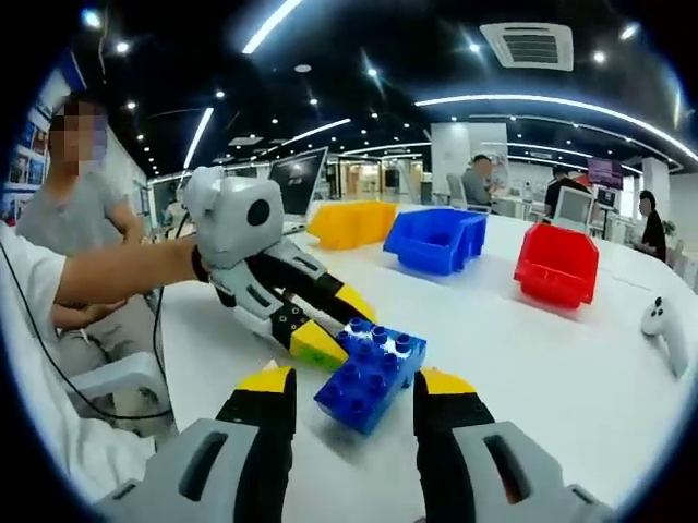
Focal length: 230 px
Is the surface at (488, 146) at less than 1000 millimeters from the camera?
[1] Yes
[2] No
2
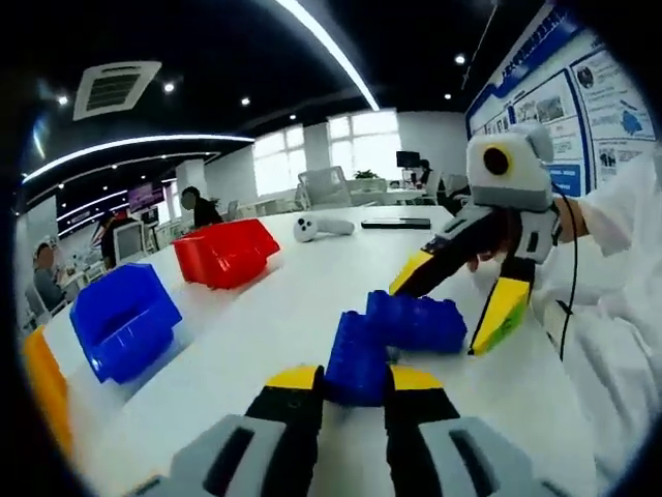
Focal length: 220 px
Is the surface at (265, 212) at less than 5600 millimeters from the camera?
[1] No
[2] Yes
2
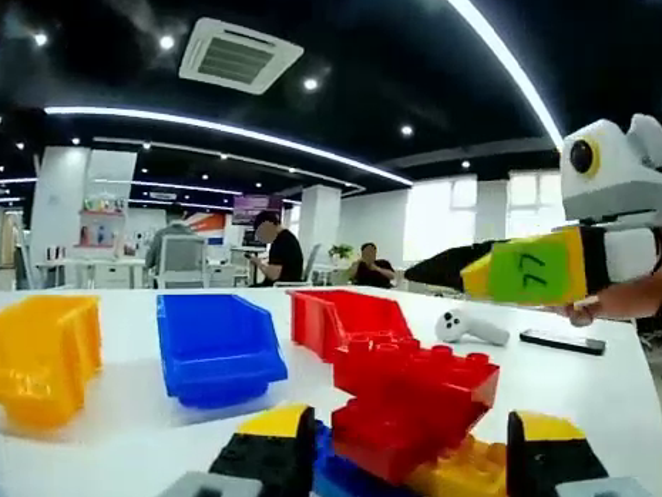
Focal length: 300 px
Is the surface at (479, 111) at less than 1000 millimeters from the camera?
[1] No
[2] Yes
1
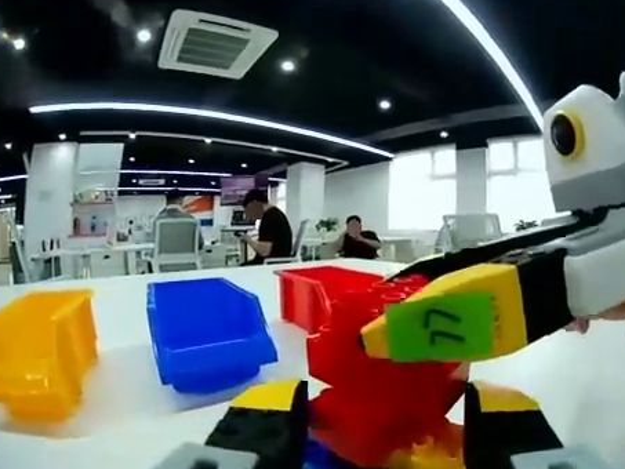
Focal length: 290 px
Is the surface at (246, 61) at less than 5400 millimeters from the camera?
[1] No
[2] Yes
2
